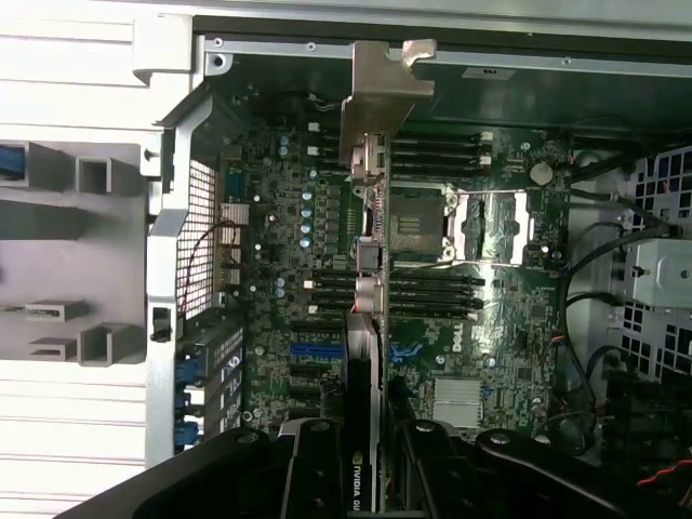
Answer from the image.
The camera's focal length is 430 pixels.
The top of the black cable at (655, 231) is 7.8 centimetres above the tabletop.
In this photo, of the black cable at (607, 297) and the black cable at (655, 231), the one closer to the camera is the black cable at (655, 231).
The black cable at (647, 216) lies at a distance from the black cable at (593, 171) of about 5.9 centimetres.
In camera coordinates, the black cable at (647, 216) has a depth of 36.0 centimetres.
